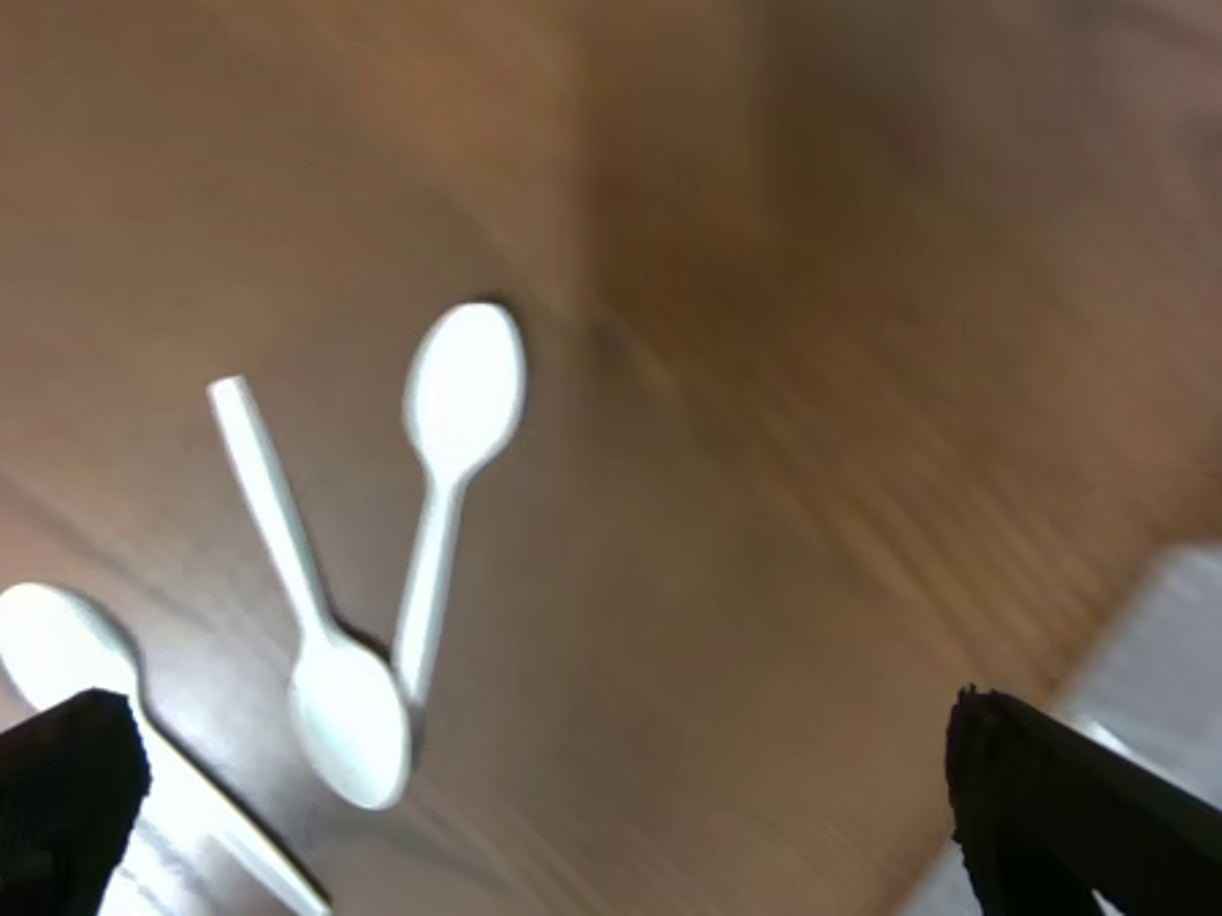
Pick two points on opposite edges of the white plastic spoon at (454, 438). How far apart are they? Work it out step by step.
Physical size ≈ 14.8 cm
Edges: (401, 680), (485, 304)
Size in pixels = sqrt((485 - 401)^2 + (680 - 304)^2) = 385 px
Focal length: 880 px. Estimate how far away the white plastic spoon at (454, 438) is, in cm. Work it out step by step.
Depth = focal length * physical size / size in pixels = 880 * 14.8 / 385 = 33.8 cm
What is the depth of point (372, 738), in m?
0.331
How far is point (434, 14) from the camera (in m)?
0.352
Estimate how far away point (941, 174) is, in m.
0.369
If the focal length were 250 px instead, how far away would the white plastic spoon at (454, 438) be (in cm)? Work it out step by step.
Depth = focal length * physical size / size in pixels = 250 * 14.8 / 385 = 9.6 cm
